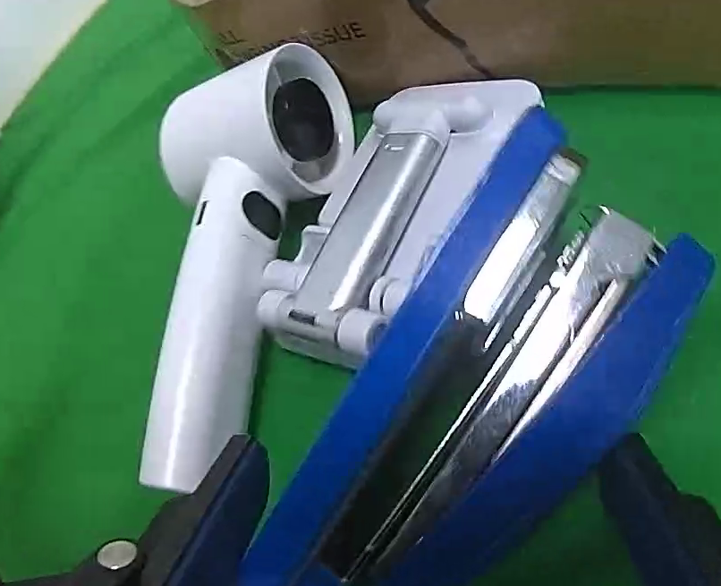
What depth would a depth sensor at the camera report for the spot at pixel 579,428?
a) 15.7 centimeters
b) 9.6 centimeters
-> b
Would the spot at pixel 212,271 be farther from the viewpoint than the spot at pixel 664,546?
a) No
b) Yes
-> b
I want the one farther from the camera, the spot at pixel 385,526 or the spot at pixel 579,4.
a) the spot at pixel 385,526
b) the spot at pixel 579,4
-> b
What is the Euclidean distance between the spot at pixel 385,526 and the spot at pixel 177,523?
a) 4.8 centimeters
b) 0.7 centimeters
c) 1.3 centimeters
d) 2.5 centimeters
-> a
